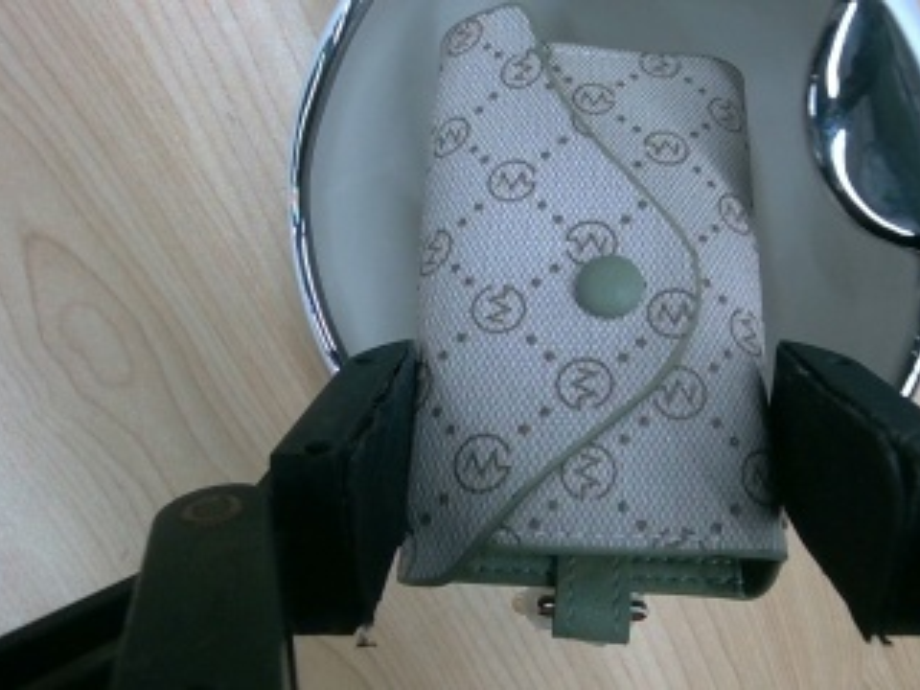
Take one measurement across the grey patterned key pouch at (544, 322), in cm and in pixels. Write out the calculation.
Physical size ≈ 5.0 cm
Edges: (420, 314), (764, 338)
Apparent size = sqrt((764 - 420)^2 + (338 - 314)^2) = 345 px
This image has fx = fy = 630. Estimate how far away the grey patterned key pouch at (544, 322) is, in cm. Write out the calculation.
Depth = focal length * physical size / apparent size = 630 * 5.0 / 345 = 9.1 cm
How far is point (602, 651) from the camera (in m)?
0.222
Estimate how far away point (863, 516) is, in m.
0.072
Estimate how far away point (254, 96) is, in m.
0.176
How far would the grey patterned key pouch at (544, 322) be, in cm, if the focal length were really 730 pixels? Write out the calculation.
Depth = focal length * physical size / apparent size = 730 * 5.0 / 345 = 10.6 cm
